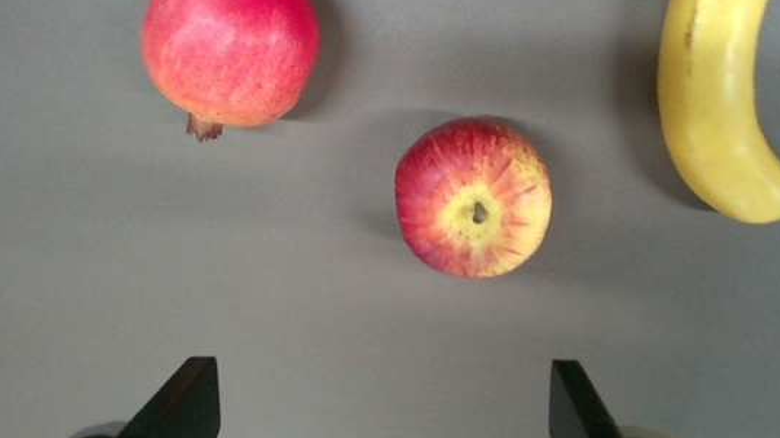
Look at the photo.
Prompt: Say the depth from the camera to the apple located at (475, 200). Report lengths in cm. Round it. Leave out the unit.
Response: 24

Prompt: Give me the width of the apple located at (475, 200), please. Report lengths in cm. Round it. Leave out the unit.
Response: 7

